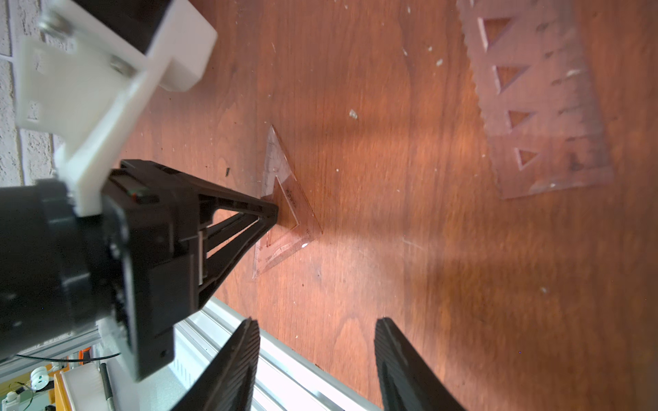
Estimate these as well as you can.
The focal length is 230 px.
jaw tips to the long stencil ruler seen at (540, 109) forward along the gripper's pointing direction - 2.8 cm
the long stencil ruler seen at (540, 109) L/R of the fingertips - right
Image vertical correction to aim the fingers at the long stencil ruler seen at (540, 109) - up
